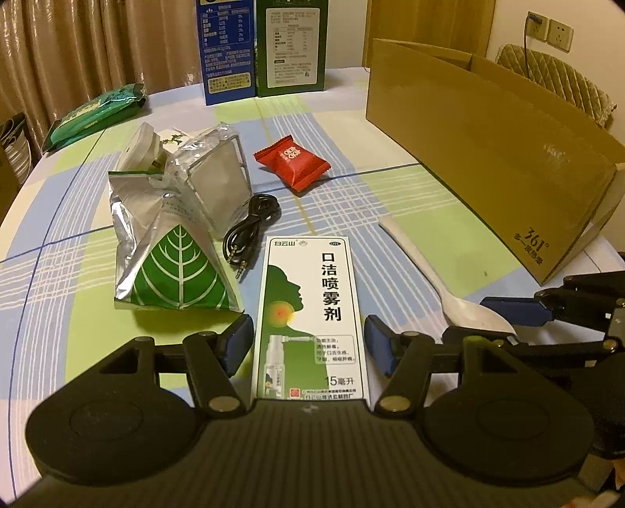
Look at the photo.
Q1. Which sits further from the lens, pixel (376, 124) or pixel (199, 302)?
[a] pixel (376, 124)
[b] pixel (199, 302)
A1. a

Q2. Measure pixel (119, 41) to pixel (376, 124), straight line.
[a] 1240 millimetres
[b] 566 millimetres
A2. a

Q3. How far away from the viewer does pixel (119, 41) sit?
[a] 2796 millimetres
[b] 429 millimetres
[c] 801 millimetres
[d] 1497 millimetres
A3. c

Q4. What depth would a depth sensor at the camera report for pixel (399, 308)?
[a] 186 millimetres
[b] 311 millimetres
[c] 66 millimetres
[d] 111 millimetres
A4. a

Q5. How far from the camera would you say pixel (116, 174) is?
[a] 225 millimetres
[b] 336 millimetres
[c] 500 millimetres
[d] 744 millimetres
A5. a

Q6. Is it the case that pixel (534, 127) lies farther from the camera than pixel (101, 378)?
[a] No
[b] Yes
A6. b

